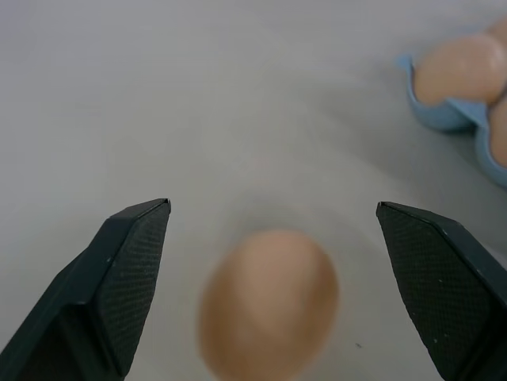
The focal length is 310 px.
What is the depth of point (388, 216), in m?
0.095
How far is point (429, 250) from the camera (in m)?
0.074
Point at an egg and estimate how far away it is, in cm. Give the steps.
Location: (270, 302)
Edge pixels: (201, 305), (337, 305)
Apparent size = 337 - 201 = 136 px
Actual size: about 4.1 cm
Depth = focal length * actual size / apparent size = 310 * 4.1 / 136 = 9.3 cm
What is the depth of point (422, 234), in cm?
7.7
